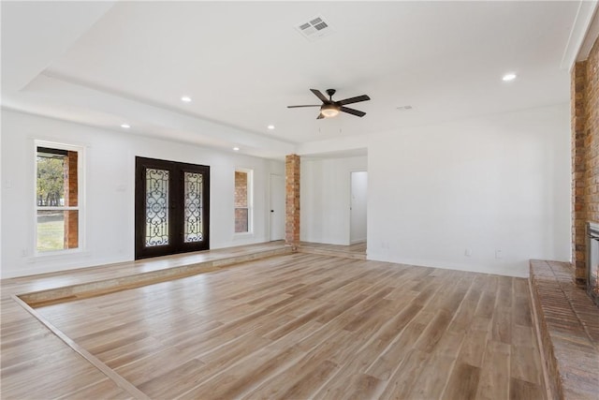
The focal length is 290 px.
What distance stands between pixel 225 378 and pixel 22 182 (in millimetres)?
4739

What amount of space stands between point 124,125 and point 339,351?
4.98 m

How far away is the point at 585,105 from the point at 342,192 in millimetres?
5570

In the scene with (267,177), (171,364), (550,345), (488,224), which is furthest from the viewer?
(267,177)

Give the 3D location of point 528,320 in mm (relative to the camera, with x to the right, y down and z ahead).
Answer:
(2481, 1309, 3197)

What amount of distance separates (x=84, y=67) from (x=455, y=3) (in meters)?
3.97

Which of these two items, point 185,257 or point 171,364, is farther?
point 185,257

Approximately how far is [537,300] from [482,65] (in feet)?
8.61

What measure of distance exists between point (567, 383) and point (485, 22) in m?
2.77

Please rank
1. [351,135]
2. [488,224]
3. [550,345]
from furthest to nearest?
[351,135], [488,224], [550,345]

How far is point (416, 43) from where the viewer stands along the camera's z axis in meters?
2.96

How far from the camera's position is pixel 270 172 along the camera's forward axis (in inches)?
358

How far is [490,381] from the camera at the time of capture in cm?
211

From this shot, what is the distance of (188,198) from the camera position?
6.98 metres

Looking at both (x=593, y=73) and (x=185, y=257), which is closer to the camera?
(x=593, y=73)

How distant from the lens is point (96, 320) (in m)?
3.15

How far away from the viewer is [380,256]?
6.54 m

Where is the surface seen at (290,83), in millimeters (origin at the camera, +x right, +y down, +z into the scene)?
(-119, -1559, 3963)

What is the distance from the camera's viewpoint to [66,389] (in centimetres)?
192

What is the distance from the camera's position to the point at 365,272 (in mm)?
5461

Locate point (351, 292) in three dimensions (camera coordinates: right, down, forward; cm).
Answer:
(74, 132, 420)

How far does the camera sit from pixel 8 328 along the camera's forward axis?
110 inches

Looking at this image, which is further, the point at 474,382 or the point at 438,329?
the point at 438,329
